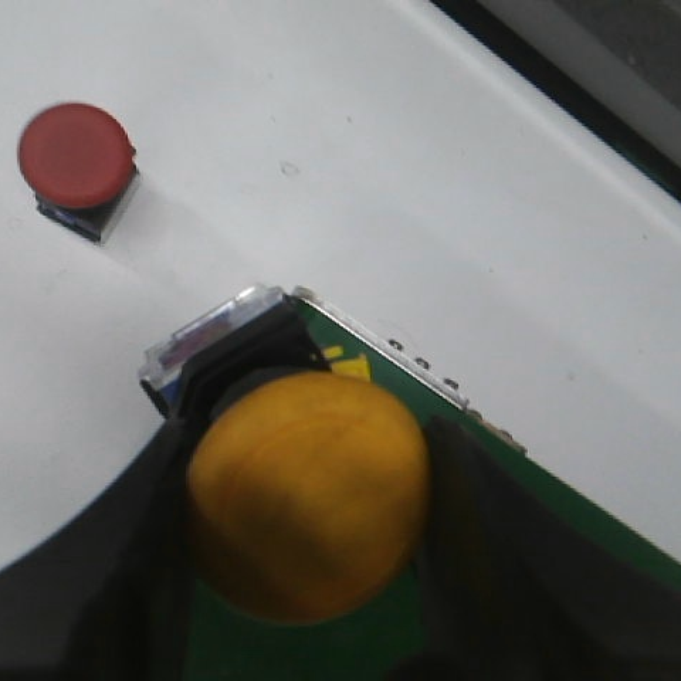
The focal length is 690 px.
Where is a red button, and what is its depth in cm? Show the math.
Position in the image: (77, 152)
Edges: (36, 117), (115, 196)
Size in the image = sqrt((115 - 36)**2 + (196 - 117)**2) = 112 px
Physical size ~ 3.7 cm
Distance from the camera = focal length * physical size / size in the image = 690 * 3.7 / 112 = 22.8 cm
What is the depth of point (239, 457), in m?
0.101
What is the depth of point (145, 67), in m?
0.328
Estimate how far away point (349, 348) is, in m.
0.263
